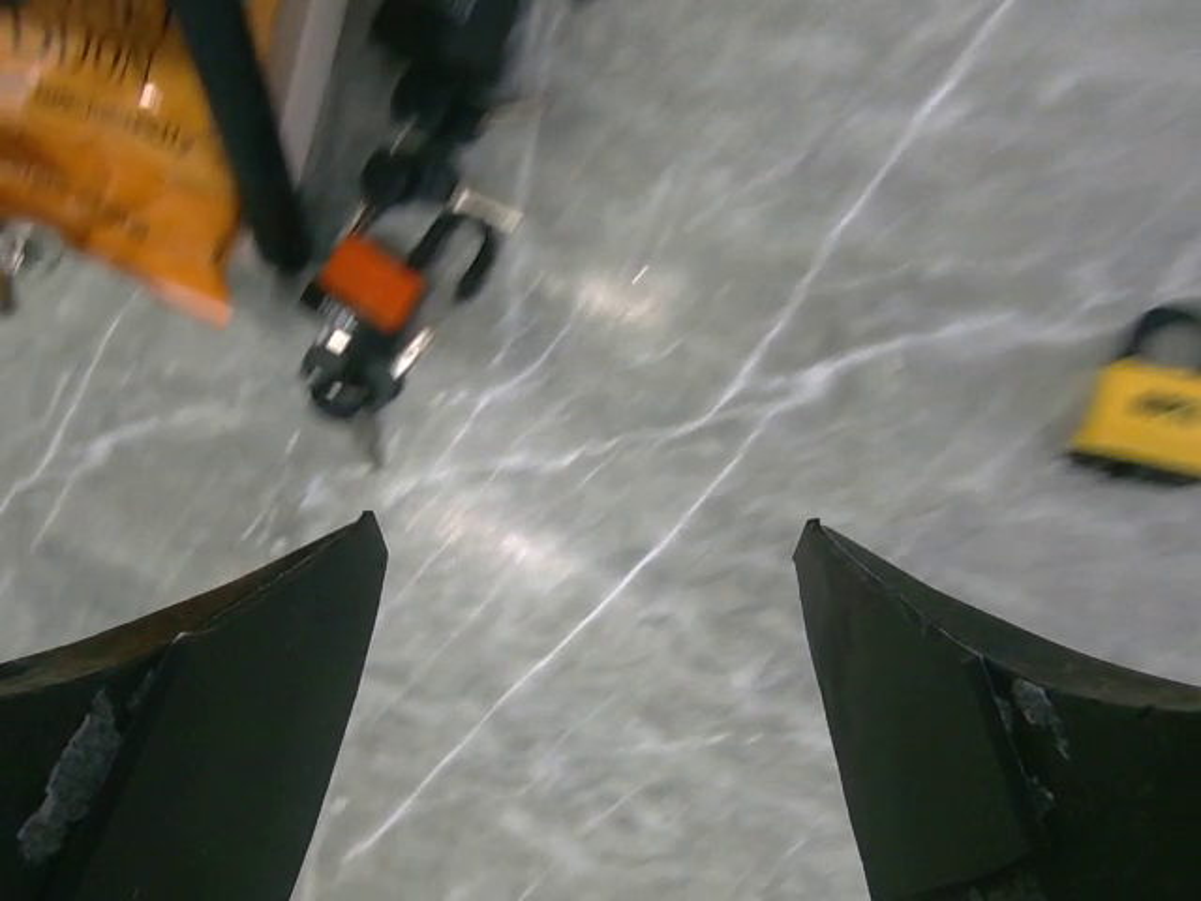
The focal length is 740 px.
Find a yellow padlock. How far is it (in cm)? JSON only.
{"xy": [1145, 404], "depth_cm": 26.7}
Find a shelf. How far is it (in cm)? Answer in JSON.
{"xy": [254, 132], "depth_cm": 29.6}
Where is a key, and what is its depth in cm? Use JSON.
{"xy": [366, 395], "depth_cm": 35.3}
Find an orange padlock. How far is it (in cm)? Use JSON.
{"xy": [370, 282], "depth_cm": 33.6}
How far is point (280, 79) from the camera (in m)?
0.32
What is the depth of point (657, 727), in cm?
34.8
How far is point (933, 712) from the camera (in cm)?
8.5
